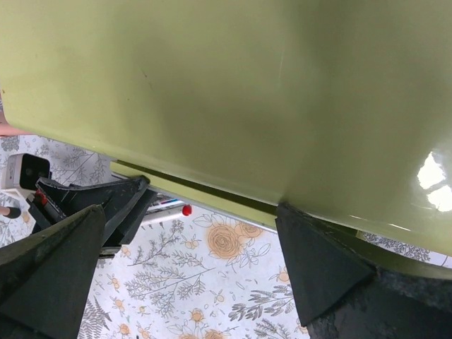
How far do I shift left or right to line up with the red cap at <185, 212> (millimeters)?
left 7 millimetres
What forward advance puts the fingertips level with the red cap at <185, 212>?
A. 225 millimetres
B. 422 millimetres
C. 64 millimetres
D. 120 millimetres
D
